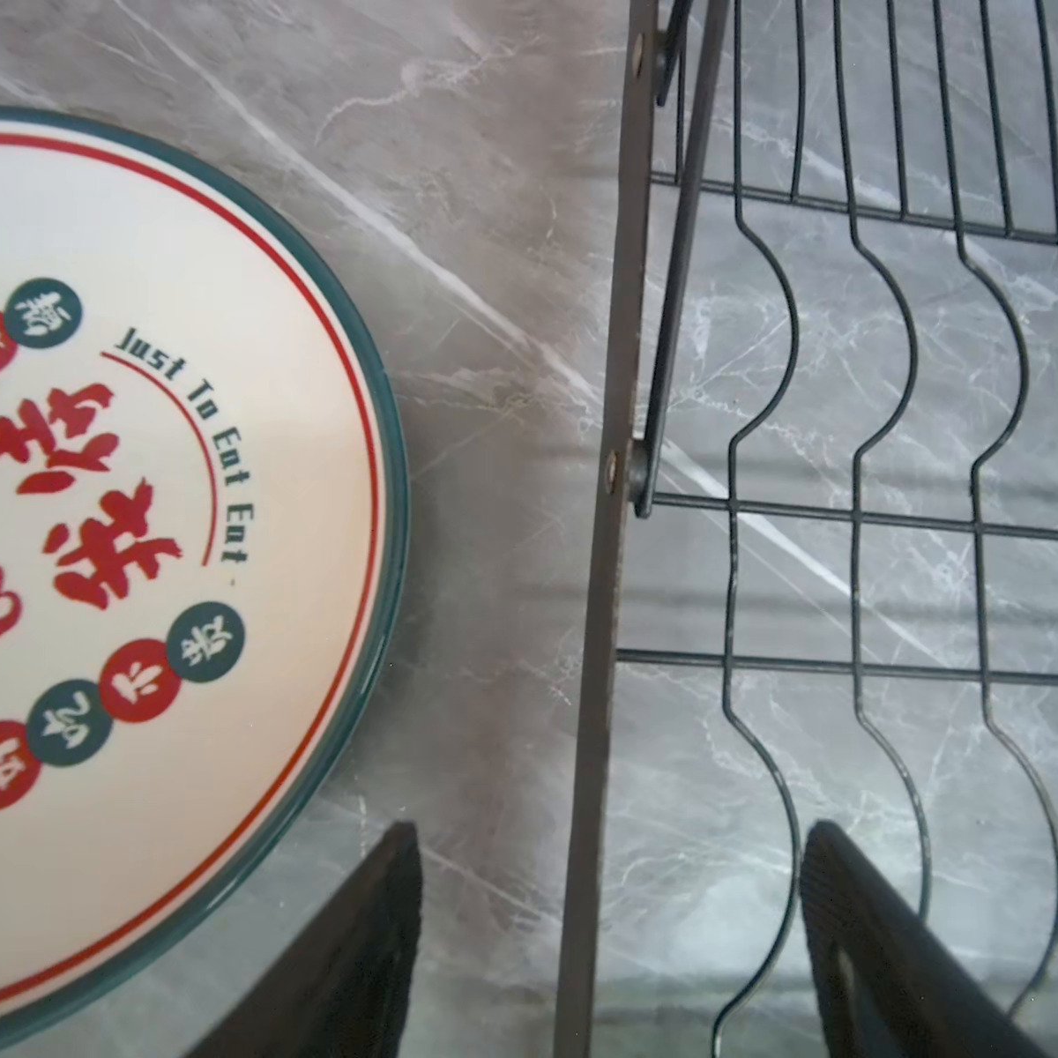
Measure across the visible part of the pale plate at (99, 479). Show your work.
True span ≈ 18.9 cm
Opposite edges: (98, 124), (98, 993)
Apparent span = 993 − 124 = 869 px
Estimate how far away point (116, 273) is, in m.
0.163
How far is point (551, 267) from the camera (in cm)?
18.8
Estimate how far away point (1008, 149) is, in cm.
21.6
